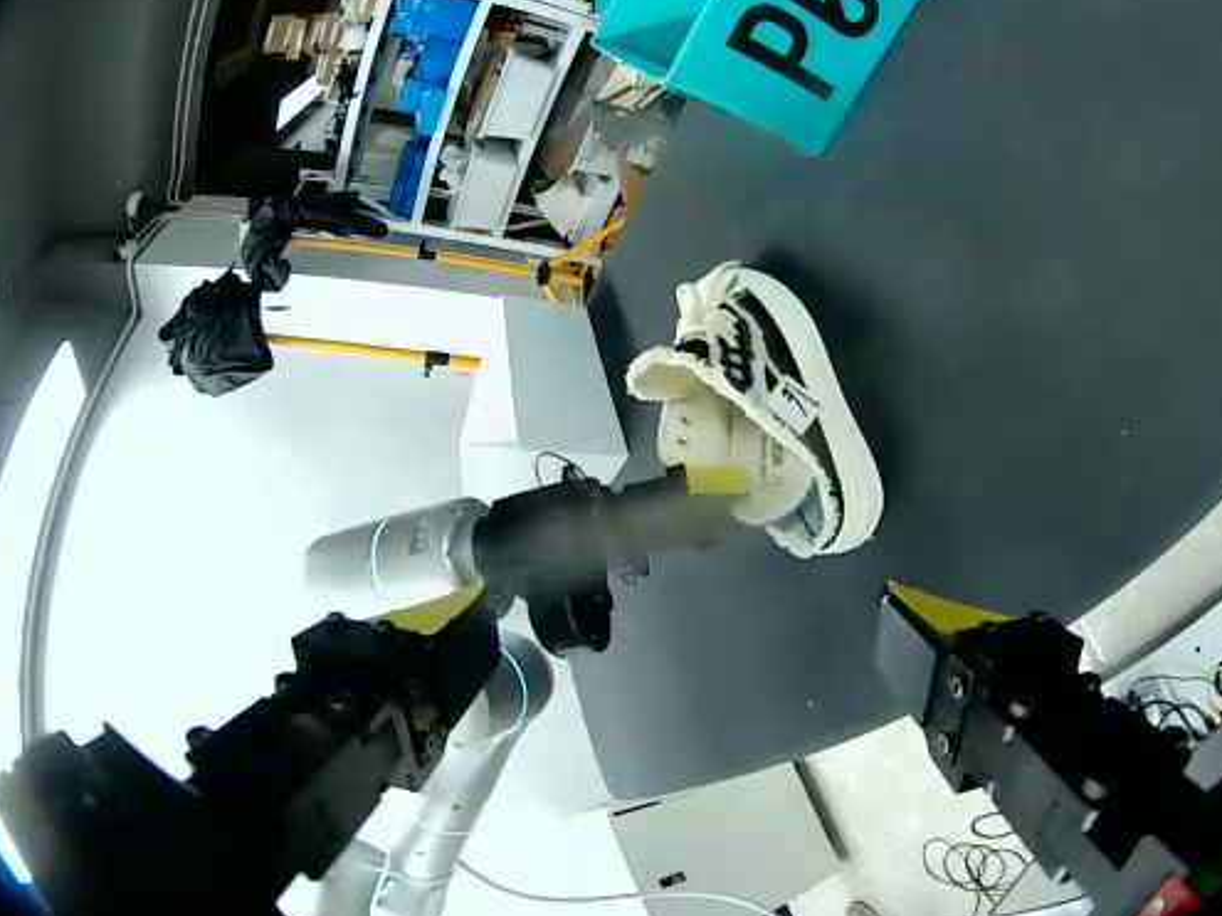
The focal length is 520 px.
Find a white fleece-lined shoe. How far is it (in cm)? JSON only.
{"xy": [749, 393], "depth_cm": 32.8}
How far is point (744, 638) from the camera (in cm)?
43.2
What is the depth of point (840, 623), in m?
0.35
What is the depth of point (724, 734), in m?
0.44
